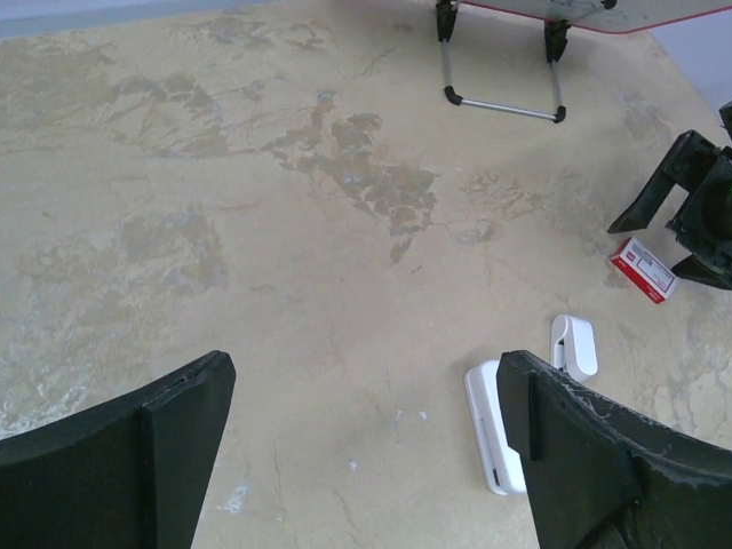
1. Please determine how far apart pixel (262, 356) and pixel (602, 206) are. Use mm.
Approximately 414 millimeters.
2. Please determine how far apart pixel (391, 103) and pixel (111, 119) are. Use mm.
Approximately 274 millimeters.
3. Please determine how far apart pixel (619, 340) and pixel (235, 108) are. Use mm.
Approximately 449 millimeters.
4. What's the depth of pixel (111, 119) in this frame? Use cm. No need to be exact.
Approximately 45 centimeters.
